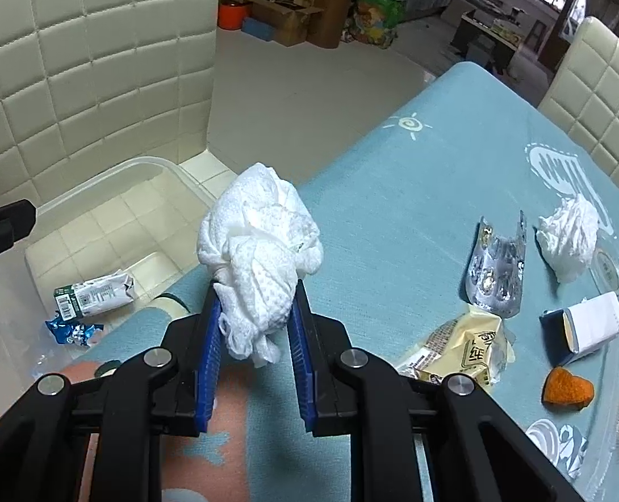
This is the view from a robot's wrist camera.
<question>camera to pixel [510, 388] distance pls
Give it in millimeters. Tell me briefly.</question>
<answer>Judging by eye, pixel [510, 388] is 170 millimetres from the camera.</answer>
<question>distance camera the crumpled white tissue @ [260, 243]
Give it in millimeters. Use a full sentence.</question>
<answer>The camera is separated from the crumpled white tissue @ [260, 243] by 112 millimetres.</answer>
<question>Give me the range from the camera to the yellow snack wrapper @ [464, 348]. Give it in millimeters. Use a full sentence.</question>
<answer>Judging by eye, the yellow snack wrapper @ [464, 348] is 149 millimetres from the camera.</answer>
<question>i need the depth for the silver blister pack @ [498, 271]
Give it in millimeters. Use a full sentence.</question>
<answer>The estimated depth of the silver blister pack @ [498, 271] from the camera is 201 millimetres.</answer>
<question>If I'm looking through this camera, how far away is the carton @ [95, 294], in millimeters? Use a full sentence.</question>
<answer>Looking through the camera, the carton @ [95, 294] is about 369 millimetres away.</answer>
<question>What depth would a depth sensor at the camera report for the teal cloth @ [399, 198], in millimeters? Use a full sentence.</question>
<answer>From the lens, the teal cloth @ [399, 198] is about 227 millimetres away.</answer>
